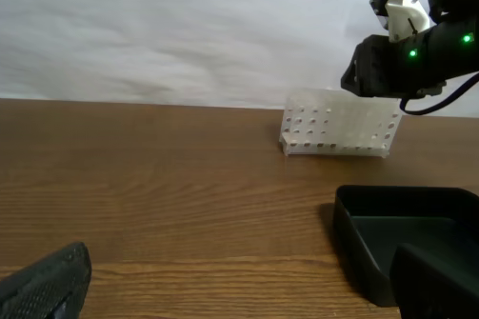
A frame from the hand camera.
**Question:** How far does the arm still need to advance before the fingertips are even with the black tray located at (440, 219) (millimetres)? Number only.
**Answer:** 252

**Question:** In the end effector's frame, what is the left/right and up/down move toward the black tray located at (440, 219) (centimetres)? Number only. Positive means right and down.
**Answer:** +24.0, +18.0

